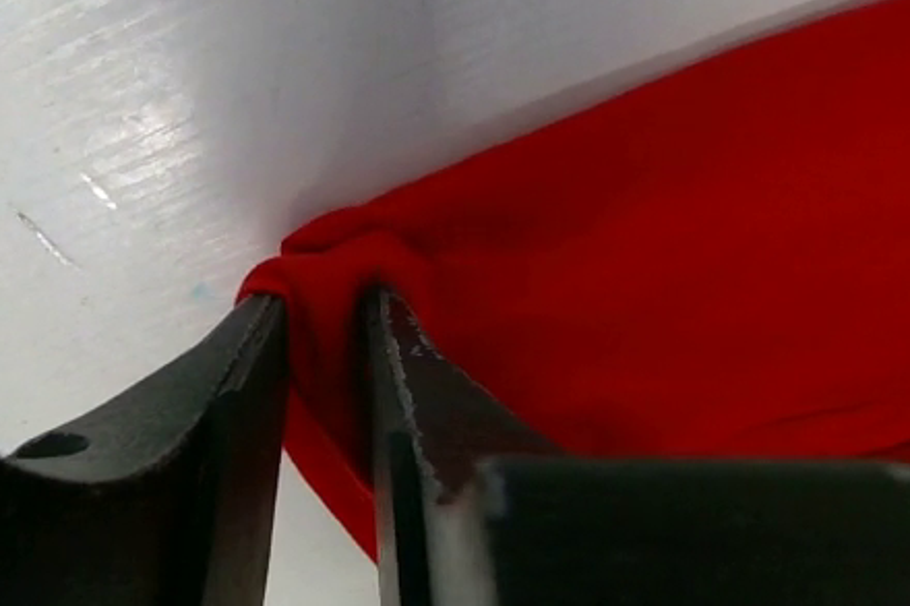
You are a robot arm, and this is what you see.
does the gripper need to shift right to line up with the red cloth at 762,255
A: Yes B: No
A
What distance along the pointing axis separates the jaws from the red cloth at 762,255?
1.3 cm
